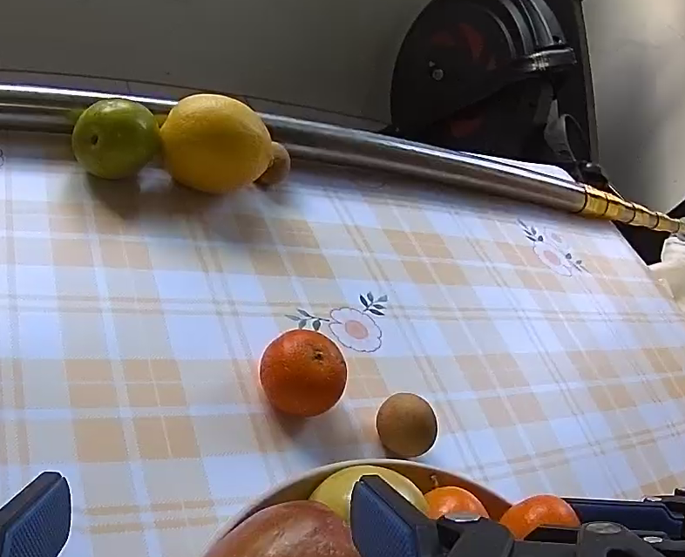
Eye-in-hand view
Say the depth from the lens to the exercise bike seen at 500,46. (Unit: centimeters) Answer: 124.4 centimeters from the camera.
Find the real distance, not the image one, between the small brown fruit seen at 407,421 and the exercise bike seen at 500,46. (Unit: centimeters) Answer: My estimate is 113.7 centimeters.
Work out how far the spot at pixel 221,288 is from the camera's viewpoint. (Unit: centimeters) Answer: 32.3 centimeters from the camera.
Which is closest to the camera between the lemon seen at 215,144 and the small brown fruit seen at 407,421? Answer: The small brown fruit is closer.
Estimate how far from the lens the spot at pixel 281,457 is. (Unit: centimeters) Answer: It's about 26.5 centimeters away.
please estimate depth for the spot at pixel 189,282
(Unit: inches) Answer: The camera is 12.4 inches from the spot at pixel 189,282.
